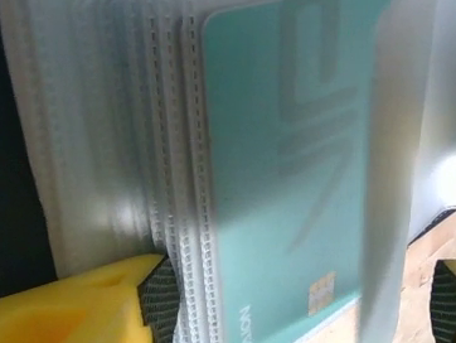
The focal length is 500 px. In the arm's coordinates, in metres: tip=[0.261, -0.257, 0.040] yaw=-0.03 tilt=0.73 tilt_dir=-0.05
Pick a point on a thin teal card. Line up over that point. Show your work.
Thin teal card: pixel (289, 63)
Going straight down, the gripper lands at: (271, 251)
Error right in the image ~ 0.005 m
Error up in the image ~ 0.039 m
Image right, in the arm's axes = (cos(yaw), sin(yaw)) = (cos(-0.03), sin(-0.03)) = (1.000, -0.030)
Image up, in the arm's axes = (-sin(yaw), cos(yaw)) = (0.030, 1.000)
Move = error right * image right + error up * image up = 0.005 * (1.000, -0.030) + 0.039 * (0.030, 1.000) = (0.006, 0.039) m
Goal = tip + move = (0.261, -0.257) + (0.006, 0.039) = (0.267, -0.218) m
Length of the move = sqrt(0.006**2 + 0.039**2) = 0.039 m
Already lined up (within 0.02 m)? 0.039 >= 0.02, so no
